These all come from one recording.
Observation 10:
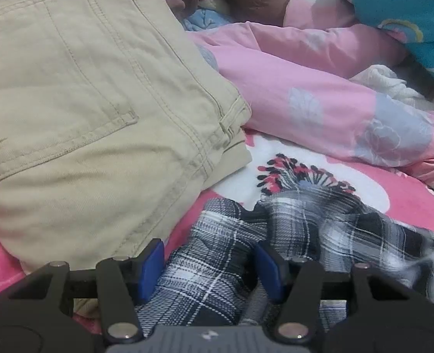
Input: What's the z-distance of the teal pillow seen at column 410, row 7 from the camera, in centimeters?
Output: 45.1
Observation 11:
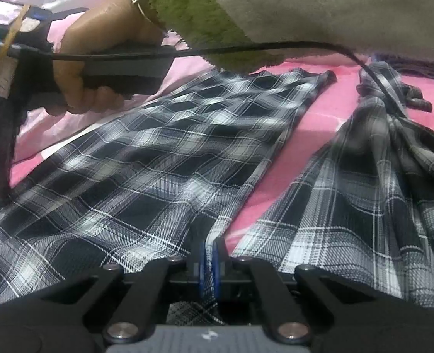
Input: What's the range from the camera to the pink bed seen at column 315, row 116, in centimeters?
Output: 31.1
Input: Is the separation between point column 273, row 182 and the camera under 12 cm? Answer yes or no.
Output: no
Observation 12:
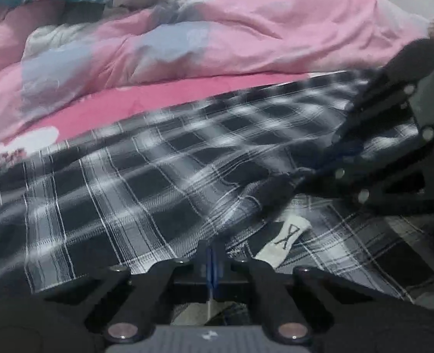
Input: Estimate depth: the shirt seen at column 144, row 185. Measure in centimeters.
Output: 24.4
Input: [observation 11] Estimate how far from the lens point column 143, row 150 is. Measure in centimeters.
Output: 29.6
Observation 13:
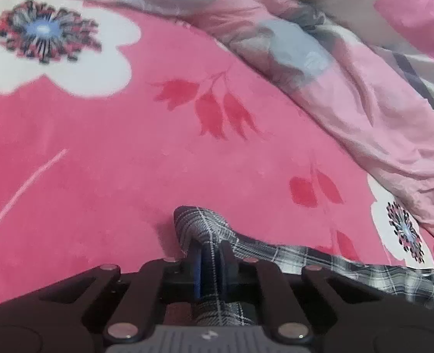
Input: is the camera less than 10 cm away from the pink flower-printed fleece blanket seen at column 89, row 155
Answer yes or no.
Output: no
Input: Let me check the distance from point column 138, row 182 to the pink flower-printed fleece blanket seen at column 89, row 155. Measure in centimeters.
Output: 4.0
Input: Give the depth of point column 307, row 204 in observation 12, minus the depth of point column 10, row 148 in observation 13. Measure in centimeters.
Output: 4.1
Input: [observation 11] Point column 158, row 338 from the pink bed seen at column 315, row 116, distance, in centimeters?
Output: 30.0
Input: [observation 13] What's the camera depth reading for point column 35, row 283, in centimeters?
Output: 11.7
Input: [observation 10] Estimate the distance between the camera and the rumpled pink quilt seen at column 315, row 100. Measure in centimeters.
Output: 37.1
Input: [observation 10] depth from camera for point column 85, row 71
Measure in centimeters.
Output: 17.8
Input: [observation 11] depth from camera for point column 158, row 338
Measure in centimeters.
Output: 6.0
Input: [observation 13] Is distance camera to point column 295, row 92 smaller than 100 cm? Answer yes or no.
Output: yes
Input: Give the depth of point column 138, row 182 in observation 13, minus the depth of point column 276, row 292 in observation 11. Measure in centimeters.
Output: 11.9
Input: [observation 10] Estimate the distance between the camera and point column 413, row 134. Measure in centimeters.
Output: 40.3
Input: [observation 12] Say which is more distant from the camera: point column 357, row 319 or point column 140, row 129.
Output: point column 140, row 129
